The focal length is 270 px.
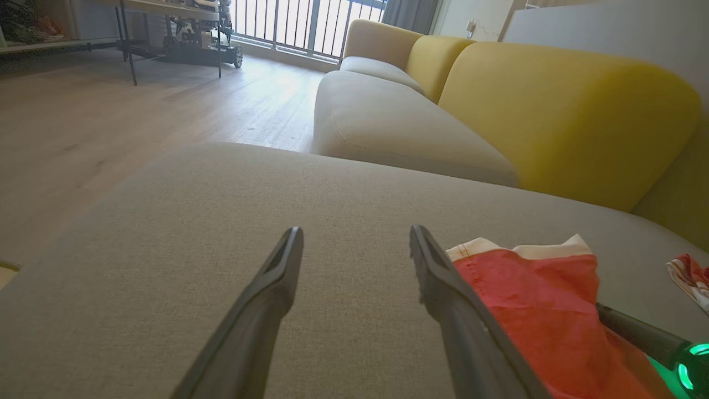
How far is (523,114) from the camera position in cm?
84.3

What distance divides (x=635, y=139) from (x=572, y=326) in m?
0.72

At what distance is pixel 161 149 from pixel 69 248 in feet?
3.30

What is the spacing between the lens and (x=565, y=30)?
3.701 ft

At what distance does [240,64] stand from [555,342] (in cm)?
287.9

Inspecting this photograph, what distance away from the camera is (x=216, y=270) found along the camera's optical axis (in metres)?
0.23

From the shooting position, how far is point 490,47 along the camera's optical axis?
1167 mm

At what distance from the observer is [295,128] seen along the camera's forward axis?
151.2 centimetres

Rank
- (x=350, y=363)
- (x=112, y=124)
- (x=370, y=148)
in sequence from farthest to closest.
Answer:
(x=112, y=124), (x=370, y=148), (x=350, y=363)

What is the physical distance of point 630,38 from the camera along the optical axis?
840mm

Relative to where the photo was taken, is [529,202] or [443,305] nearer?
[443,305]

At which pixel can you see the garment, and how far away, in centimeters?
[532,293], 21.3 centimeters

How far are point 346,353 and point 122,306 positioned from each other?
16.5 cm

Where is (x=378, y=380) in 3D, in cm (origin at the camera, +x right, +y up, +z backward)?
(1.7, -12.7, -18.1)

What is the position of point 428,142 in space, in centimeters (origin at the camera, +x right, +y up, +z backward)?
(20.1, 13.3, -72.1)

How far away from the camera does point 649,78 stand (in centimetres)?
57.8

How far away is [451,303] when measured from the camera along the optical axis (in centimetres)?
7.2
